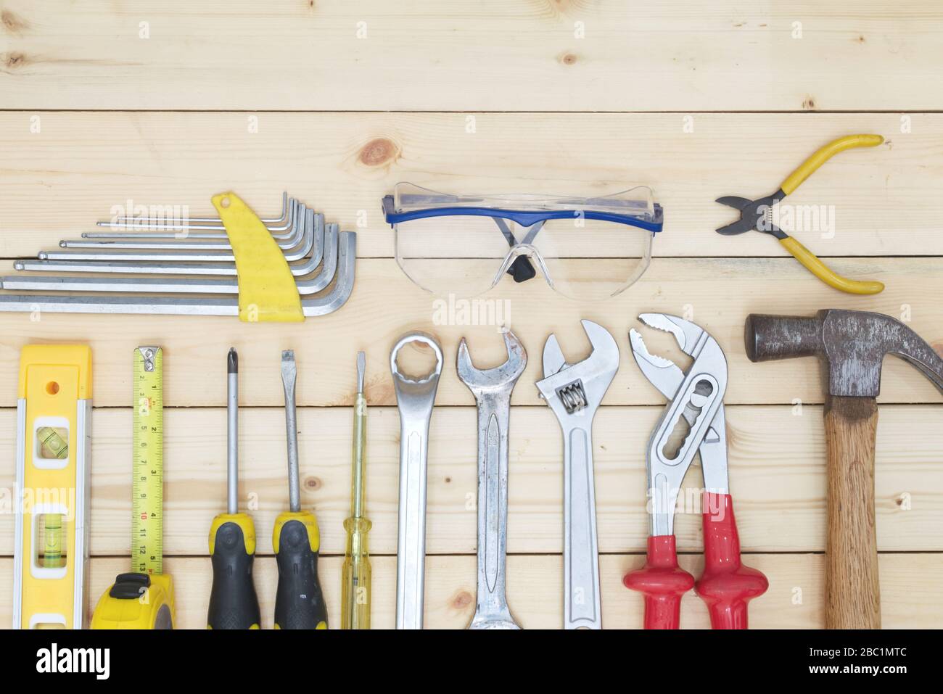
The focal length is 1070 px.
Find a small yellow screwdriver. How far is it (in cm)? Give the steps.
Position in the image: (357, 523)
Opposite edges: (355, 627), (361, 352)
Size in the image = sqrt((361 - 355)^2 + (627 - 352)^2) = 275 px
Actual size ≈ 16.1 cm
Depth = focal length * actual size / size in the image = 1070 * 16.1 / 275 = 62.6 cm
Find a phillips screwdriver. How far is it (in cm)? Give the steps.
Position in the image: (233, 537)
Opposite edges: (231, 349), (233, 628)
Size in the image = sqrt((233 - 231)^2 + (628 - 349)^2) = 279 px
Actual size ≈ 16.1 cm
Depth = focal length * actual size / size in the image = 1070 * 16.1 / 279 = 61.7 cm
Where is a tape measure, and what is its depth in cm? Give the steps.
Position in the image: (146, 513)
Opposite edges: (137, 628), (154, 347)
Size in the image = sqrt((154 - 137)^2 + (628 - 347)^2) = 282 px
Actual size ≈ 16.6 cm
Depth = focal length * actual size / size in the image = 1070 * 16.6 / 282 = 63.0 cm
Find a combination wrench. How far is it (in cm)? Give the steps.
Position in the image: (492, 477)
Opposite edges: (492, 627), (506, 330)
Size in the image = sqrt((506 - 492)^2 + (627 - 330)^2) = 297 px
Actual size ≈ 17.6 cm
Depth = focal length * actual size / size in the image = 1070 * 17.6 / 297 = 63.4 cm
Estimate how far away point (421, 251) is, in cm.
63.8
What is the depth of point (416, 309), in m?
0.64
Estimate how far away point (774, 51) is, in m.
0.65
